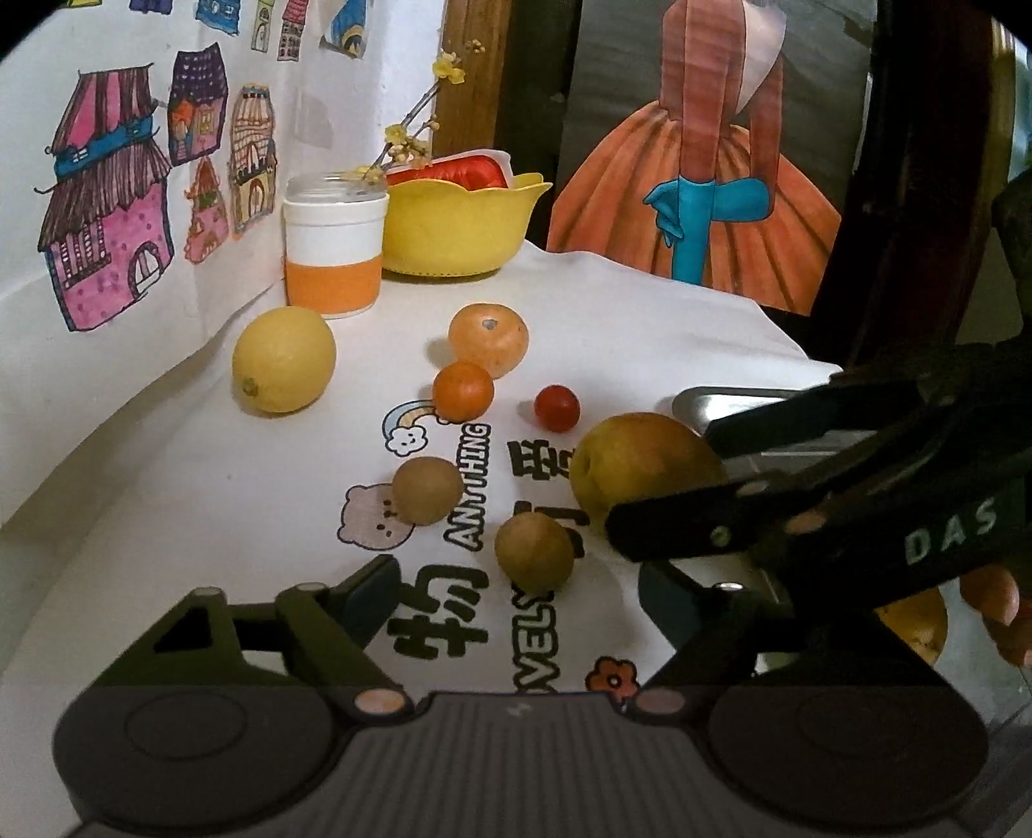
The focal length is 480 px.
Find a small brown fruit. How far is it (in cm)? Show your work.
Pixel: (534, 552)
Edges: (498, 530), (571, 575)
Size in the image = √((571 − 498)² + (575 − 530)²) = 86 px
True size ≈ 3.0 cm
Distance from the camera = focal length × true size / size in the image = 480 × 3.0 / 86 = 16.7 cm
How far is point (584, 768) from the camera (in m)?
0.046
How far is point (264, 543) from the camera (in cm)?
16.5
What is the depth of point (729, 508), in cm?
10.5
